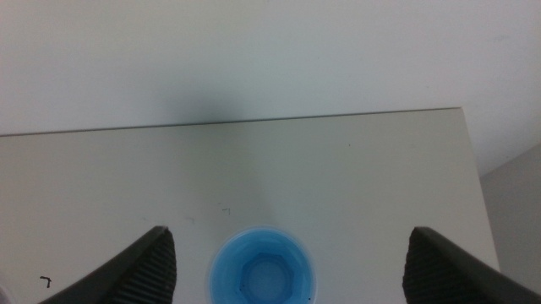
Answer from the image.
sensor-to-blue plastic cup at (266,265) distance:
32.9 cm.
